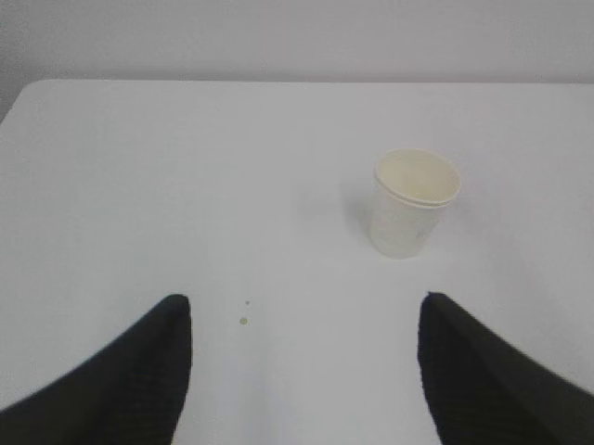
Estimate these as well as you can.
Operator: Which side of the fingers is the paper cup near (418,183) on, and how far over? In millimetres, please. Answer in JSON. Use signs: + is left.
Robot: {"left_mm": -111}
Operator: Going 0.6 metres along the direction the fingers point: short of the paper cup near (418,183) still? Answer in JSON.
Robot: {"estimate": false}
